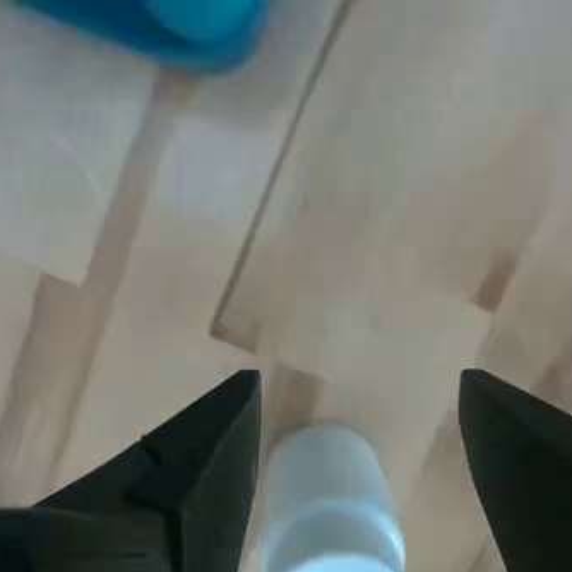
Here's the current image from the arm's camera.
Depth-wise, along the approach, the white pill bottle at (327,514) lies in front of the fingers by 1.8 cm.
